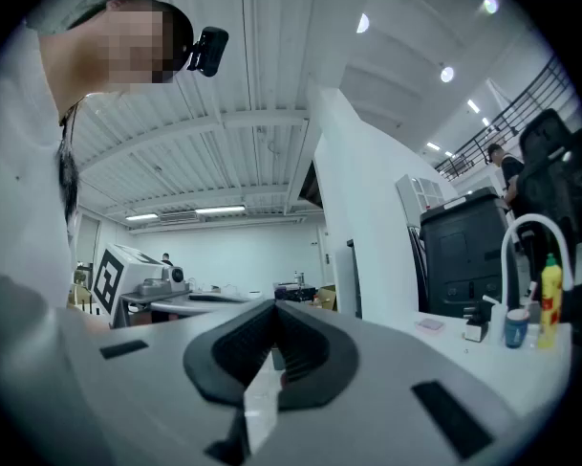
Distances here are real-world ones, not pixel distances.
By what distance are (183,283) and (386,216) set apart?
0.831 m

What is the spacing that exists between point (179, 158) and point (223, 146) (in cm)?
78.9

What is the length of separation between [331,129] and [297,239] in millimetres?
3194

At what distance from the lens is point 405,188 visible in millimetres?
1751

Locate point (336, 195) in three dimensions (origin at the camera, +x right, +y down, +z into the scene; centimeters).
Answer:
(55.8, -45.0, 168.9)

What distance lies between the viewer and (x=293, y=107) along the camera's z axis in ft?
4.577

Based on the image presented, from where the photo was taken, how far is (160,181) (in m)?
2.121

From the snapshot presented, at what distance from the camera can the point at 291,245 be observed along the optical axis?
390.6 centimetres

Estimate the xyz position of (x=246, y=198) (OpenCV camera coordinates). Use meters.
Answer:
(-0.995, -0.769, 3.061)

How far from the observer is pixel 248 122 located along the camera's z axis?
137.1cm

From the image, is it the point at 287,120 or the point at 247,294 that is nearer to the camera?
the point at 287,120

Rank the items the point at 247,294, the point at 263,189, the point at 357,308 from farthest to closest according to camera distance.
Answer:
the point at 247,294, the point at 263,189, the point at 357,308

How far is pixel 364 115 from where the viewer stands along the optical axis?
3.234 metres

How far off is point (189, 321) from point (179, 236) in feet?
15.286

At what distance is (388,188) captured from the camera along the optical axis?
72.0 cm

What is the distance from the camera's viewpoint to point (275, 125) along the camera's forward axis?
1.641 meters

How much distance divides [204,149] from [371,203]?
7.520 feet

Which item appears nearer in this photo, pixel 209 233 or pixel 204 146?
pixel 204 146

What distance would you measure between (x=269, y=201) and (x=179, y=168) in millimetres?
2186

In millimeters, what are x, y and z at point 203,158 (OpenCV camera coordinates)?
(-1400, -1210, 1927)

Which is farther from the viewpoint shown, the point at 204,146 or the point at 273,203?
the point at 273,203

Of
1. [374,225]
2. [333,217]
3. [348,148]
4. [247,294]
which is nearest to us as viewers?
[374,225]

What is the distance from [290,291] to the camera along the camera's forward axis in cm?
161.1
